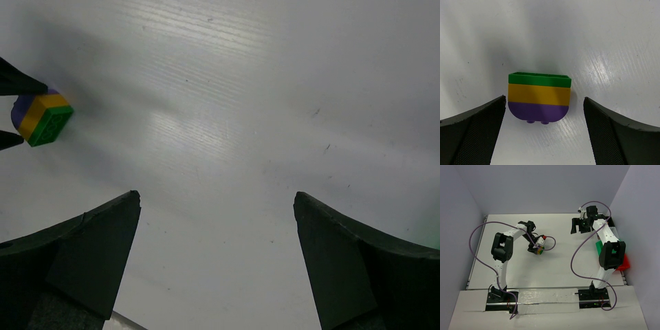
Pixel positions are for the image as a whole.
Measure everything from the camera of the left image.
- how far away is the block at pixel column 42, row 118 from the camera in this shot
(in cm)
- It's about 31.5 centimeters away.
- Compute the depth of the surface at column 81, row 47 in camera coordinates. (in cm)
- Roughly 30.7 centimeters from the viewpoint.
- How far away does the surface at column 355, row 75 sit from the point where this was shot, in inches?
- The surface at column 355, row 75 sits about 9.2 inches away.
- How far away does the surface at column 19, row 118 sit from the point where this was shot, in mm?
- Roughly 326 millimeters from the viewpoint.
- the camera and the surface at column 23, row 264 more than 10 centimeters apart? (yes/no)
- no
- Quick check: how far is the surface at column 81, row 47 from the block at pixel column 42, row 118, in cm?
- Somewhere around 9.5 centimeters.
